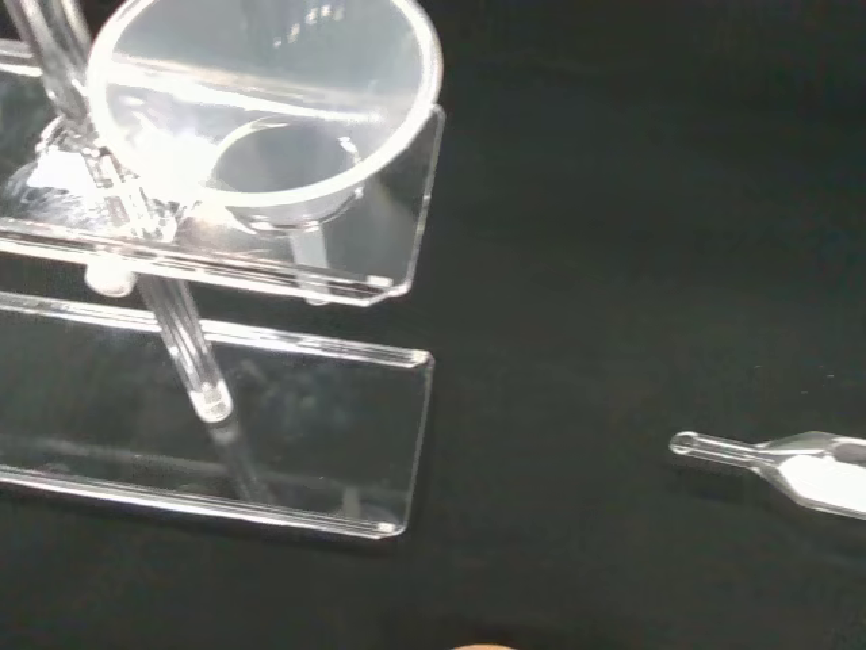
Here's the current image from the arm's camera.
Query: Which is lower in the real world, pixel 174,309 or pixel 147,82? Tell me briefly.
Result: Pixel 174,309 is lower.
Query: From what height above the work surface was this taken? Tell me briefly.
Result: It's 14.2 inches up.
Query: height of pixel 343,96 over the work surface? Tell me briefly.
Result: It's 7.6 inches up.
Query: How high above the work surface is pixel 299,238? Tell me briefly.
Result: Its height is 7.0 inches.
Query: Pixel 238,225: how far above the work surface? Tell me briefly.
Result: Its height is 6.9 inches.
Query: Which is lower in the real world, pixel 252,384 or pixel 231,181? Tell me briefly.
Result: Pixel 252,384 is lower.
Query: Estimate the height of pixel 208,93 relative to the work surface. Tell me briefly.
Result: Its height is 7.4 inches.
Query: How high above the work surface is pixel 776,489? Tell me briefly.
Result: It's 0.0 inches up.
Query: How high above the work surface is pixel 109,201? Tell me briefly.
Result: It's 6.7 inches up.
